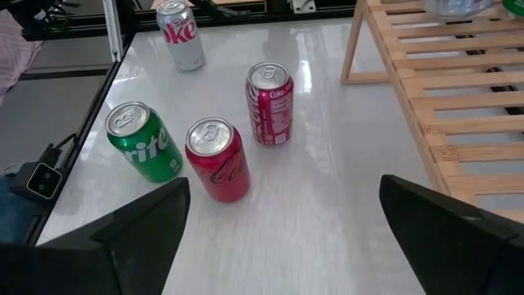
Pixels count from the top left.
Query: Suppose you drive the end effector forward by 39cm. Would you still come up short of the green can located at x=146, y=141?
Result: no
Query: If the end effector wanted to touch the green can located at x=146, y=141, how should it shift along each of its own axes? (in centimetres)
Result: Move 14.9cm left, 5.2cm down and 20.9cm forward.
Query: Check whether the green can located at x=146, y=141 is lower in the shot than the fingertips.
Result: No.
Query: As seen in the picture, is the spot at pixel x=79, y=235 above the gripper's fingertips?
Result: No.
